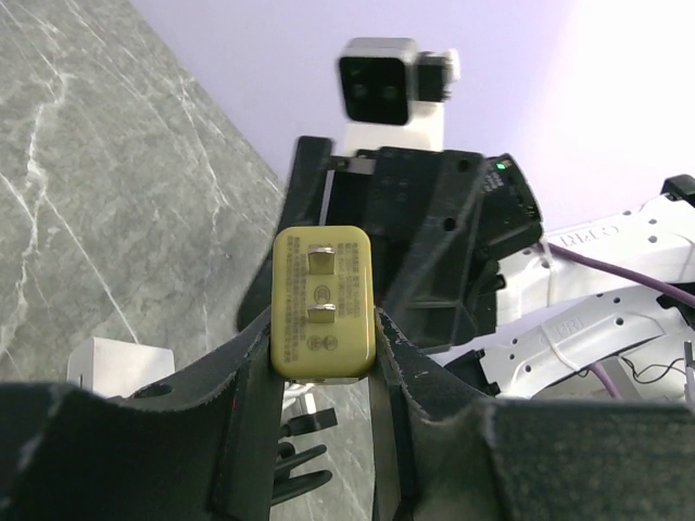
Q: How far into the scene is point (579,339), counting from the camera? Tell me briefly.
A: 45.4 cm.
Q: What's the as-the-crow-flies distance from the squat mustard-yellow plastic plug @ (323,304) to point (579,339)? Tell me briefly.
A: Estimated: 43.8 cm.
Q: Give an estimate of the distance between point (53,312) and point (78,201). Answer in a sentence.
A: It's about 10.6 cm.
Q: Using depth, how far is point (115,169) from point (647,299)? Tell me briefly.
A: Around 52.0 cm, point to point.
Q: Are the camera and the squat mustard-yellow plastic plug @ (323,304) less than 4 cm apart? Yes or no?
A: No.
